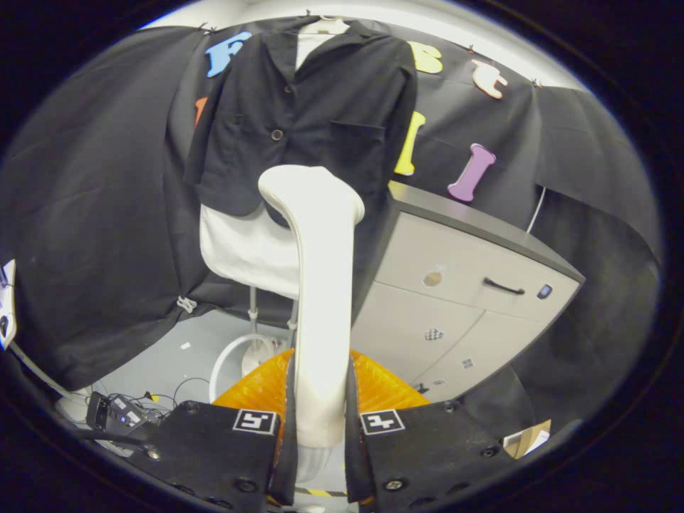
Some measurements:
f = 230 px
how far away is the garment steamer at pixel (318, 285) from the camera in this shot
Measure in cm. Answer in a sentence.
I'd say 12.8 centimetres.
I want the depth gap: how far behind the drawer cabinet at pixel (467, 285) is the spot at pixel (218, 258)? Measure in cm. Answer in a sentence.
I'd say 8.5 centimetres.
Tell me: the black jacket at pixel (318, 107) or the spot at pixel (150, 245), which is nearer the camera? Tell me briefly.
The black jacket at pixel (318, 107), it seems.
